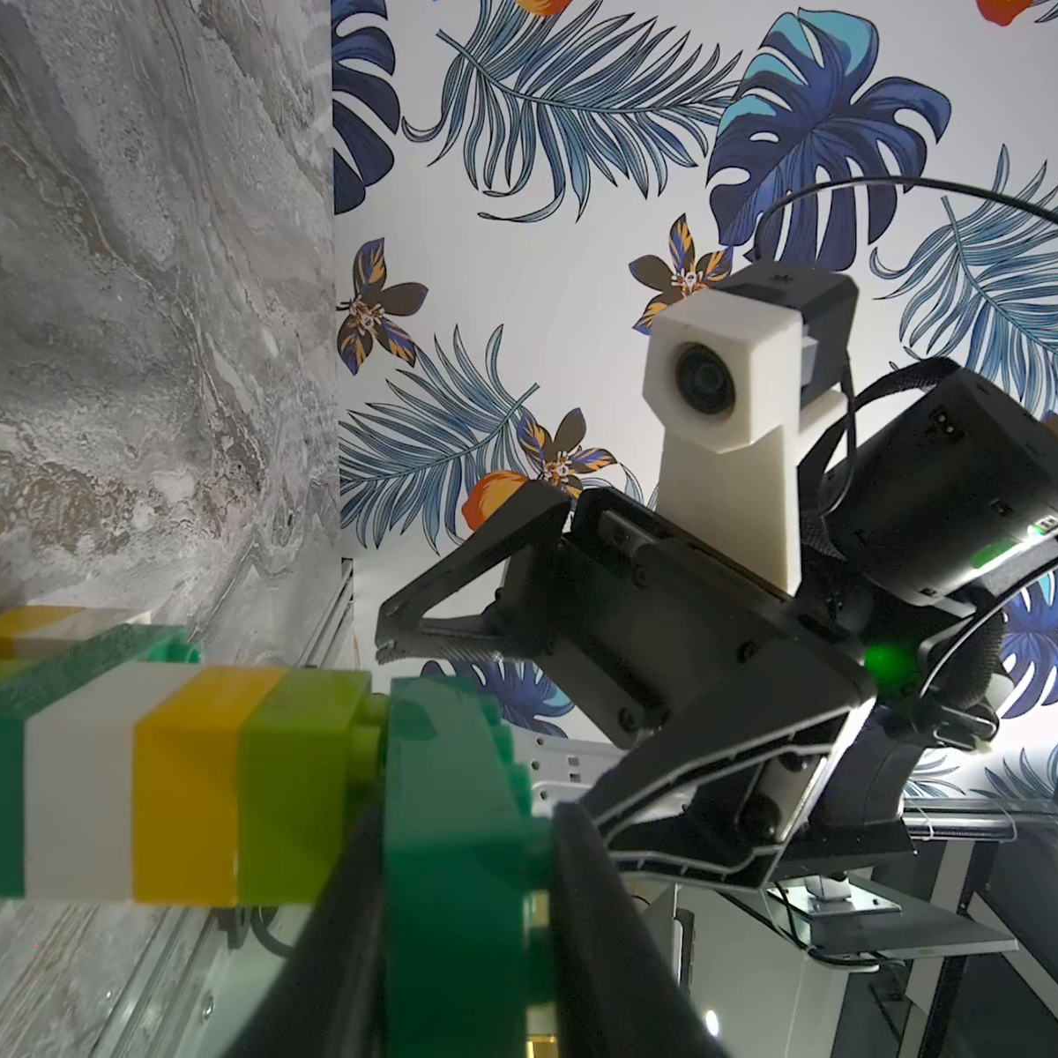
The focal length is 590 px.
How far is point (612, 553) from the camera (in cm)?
22.1
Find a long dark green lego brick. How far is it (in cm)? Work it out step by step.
Pixel: (464, 831)
Endpoints: (385, 868), (543, 868)
Size in pixels = 543 - 385 = 158 px
Physical size ≈ 1.9 cm
Depth = focal length × physical size / size in pixels = 590 × 1.9 / 158 = 7.1 cm
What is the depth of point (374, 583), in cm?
71.1
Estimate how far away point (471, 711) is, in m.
0.109
